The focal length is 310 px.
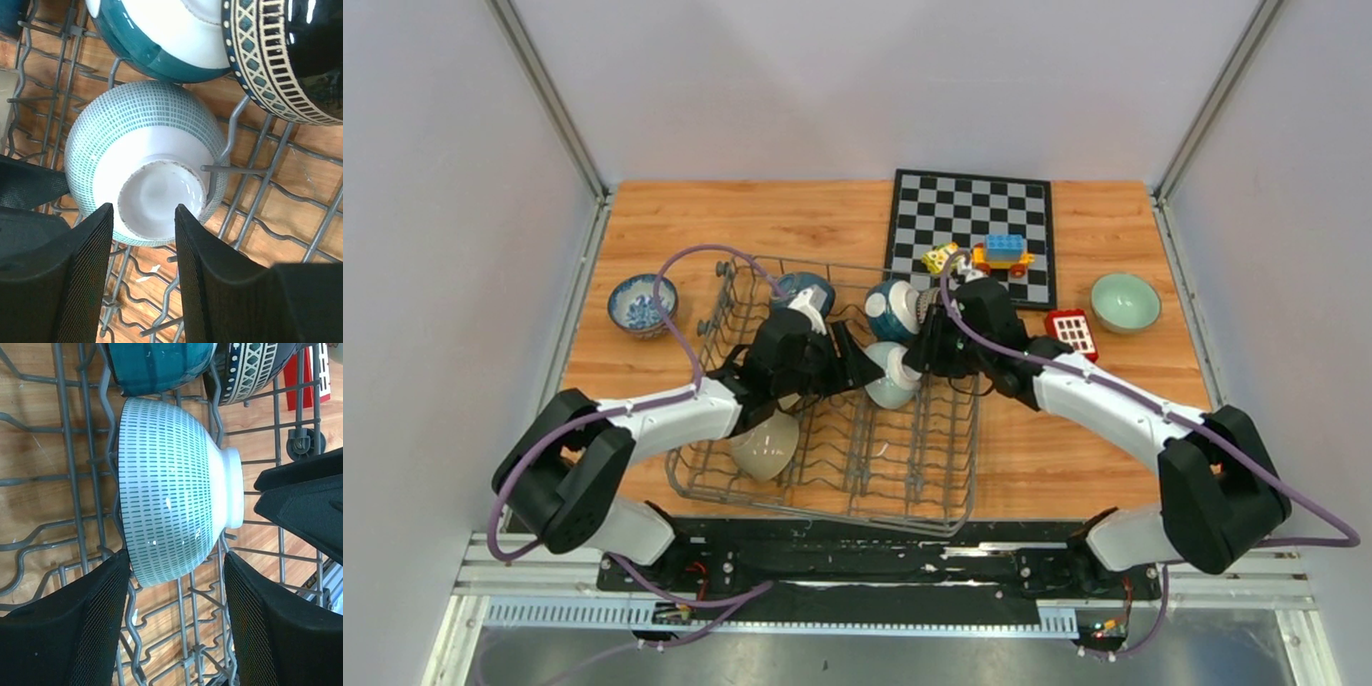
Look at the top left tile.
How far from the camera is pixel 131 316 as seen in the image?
0.962ft

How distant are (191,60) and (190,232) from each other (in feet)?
0.290

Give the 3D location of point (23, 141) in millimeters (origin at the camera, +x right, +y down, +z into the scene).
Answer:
(-165, -34, 335)

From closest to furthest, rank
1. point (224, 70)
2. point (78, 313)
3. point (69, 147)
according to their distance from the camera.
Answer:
point (78, 313) < point (224, 70) < point (69, 147)

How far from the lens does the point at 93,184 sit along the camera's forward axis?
16.9 cm

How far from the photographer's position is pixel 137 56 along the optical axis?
0.153 m

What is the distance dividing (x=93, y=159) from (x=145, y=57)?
0.060 meters

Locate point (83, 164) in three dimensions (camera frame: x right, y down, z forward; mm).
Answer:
(-50, -4, 172)

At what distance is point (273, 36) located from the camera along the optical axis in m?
0.114

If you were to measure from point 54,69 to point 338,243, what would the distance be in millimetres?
284

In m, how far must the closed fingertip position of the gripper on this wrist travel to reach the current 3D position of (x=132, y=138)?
0.039

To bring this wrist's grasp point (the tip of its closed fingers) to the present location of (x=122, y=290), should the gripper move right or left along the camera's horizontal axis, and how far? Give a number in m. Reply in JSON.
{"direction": "left", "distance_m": 0.034}

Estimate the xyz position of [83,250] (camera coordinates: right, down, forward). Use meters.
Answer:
(-0.026, 0.023, 0.089)

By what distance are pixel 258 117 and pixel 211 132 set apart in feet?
0.180

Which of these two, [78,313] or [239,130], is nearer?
[78,313]

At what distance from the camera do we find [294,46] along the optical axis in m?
0.112

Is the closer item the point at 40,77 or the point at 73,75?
the point at 73,75

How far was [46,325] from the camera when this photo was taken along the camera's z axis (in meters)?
0.060

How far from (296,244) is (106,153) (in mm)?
142

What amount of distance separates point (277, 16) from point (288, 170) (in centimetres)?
12.0

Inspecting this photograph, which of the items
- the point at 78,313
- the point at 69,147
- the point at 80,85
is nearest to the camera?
the point at 78,313

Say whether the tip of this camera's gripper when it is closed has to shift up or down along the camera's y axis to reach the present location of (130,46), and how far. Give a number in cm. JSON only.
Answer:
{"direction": "up", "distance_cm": 8.0}

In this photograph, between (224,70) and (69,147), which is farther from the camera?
(69,147)

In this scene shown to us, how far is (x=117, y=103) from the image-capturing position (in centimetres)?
17.3

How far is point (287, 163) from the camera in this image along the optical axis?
0.209m

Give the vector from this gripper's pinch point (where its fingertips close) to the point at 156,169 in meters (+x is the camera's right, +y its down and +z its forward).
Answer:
(0.006, -0.020, 0.008)

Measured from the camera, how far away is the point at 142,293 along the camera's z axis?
0.931 ft
